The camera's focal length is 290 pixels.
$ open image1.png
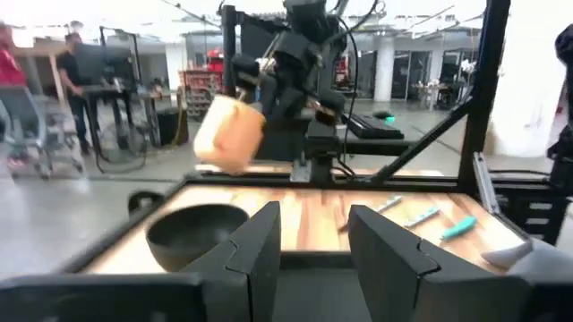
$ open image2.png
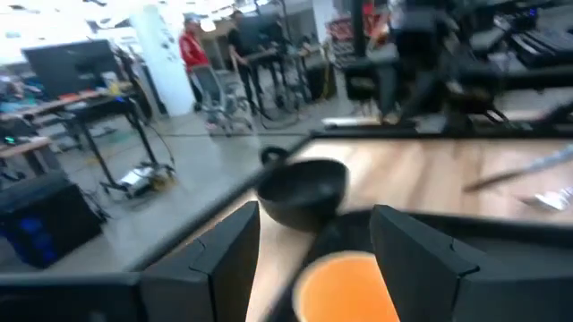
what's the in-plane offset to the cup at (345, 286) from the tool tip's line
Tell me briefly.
4.2 cm right and 14.4 cm down in the tool frame.

